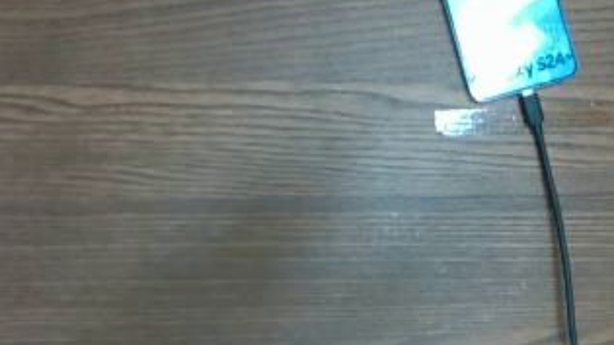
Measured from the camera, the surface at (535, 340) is 399 mm away.
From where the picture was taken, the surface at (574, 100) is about 402 mm away.
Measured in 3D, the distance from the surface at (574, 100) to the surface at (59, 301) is 348 mm.
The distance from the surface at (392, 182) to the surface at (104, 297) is 189 mm.
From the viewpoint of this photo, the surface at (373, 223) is 406 mm away.
